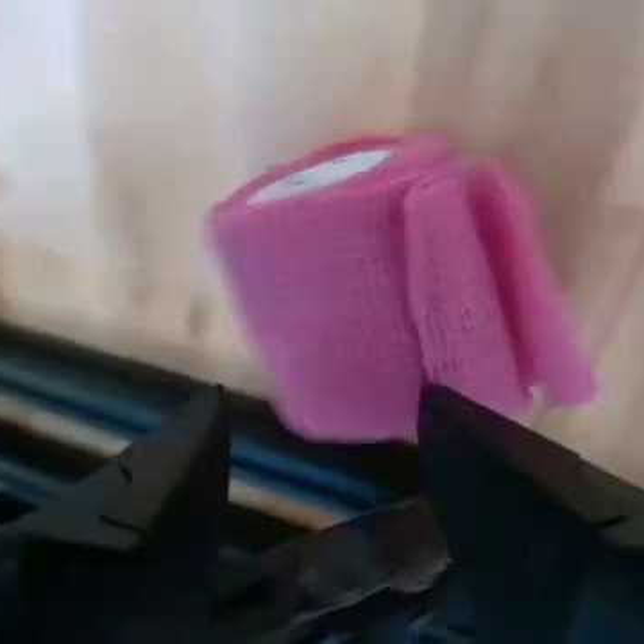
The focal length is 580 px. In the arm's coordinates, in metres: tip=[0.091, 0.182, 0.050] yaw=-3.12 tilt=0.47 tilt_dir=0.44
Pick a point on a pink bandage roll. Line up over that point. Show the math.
Pink bandage roll: pixel (374, 288)
Where the gripper would land: (348, 383)
Error right in the image: about 0.002 m
Error up in the image: about 0.021 m
Image right, in the arm's axes = (cos(yaw), sin(yaw)) = (cos(-3.12), sin(-3.12)) = (-1.000, -0.022)
Image up, in the arm's axes = (-sin(yaw), cos(yaw)) = (0.022, -1.000)
Move = error right * image right + error up * image up = 0.002 * (-1.000, -0.022) + 0.021 * (0.022, -1.000) = (-0.002, -0.021) m
Target = tip + move = (0.091, 0.182) + (-0.002, -0.021) = (0.089, 0.161) m
Distance to move = sqrt((-0.002)^2 + (-0.021)^2) = 0.021 m
Lined up before moving (within 0.02 m)? 0.021 >= 0.02, so no
